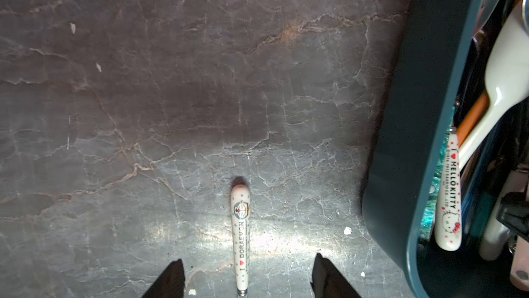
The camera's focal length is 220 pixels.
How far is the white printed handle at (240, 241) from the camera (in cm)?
17.5
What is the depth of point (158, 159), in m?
0.167
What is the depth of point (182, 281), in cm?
9.5
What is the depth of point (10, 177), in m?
0.159
